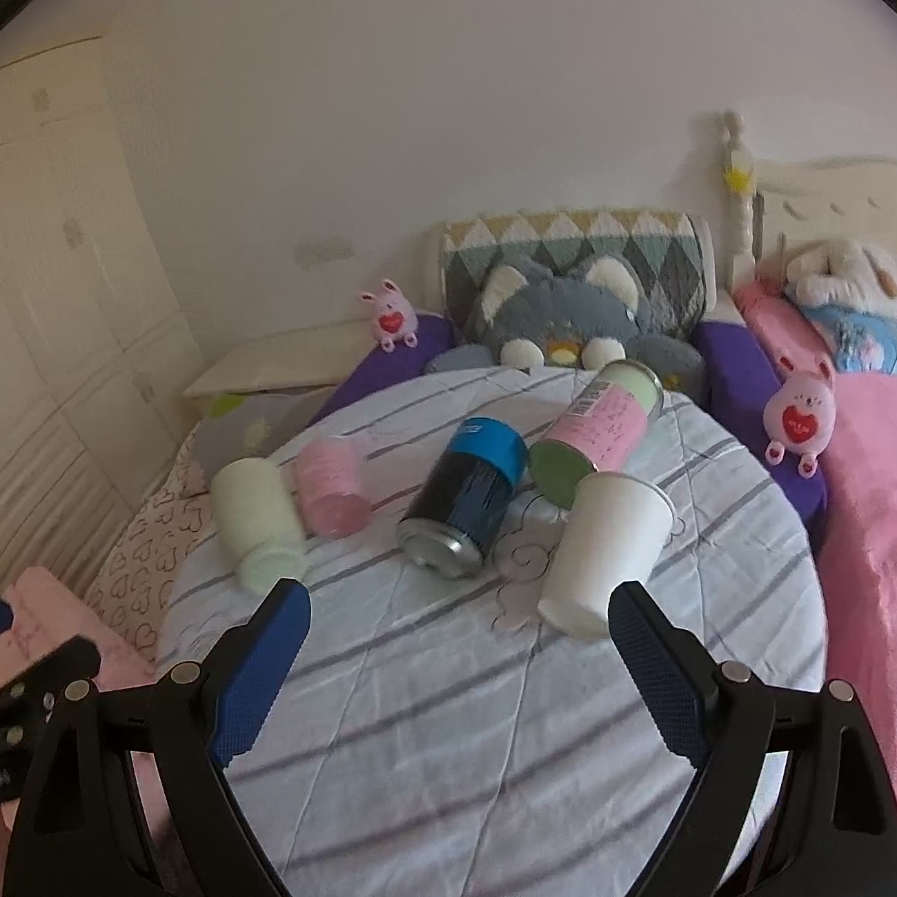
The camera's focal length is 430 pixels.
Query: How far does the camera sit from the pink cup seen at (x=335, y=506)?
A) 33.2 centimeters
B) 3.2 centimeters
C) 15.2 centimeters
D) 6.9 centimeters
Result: A
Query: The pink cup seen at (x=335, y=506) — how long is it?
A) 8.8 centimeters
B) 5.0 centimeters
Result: A
